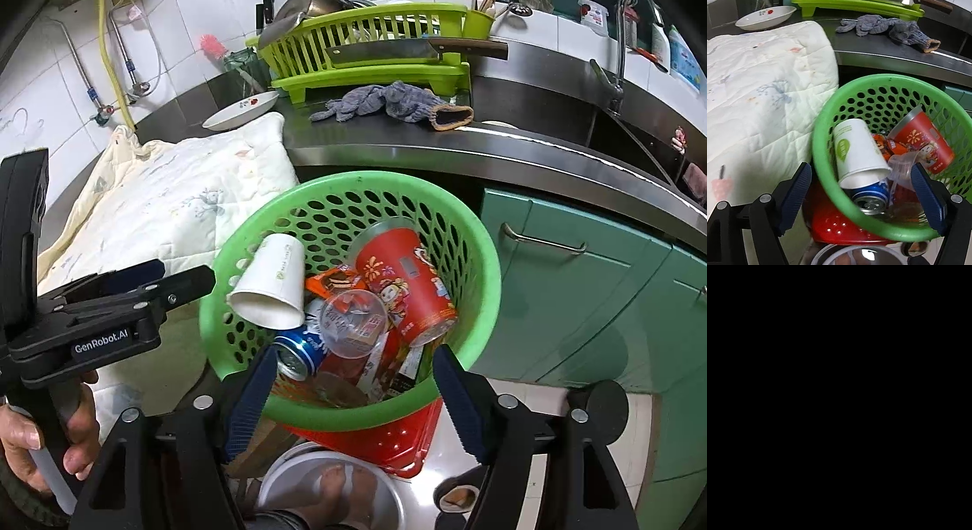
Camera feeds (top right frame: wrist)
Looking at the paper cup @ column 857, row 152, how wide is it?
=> 5.8 centimetres
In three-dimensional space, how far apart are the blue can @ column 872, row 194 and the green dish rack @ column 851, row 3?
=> 44.8 centimetres
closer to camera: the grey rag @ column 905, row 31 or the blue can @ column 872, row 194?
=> the blue can
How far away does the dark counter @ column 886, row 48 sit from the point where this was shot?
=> 30.6 centimetres
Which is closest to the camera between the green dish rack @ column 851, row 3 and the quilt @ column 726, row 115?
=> the quilt
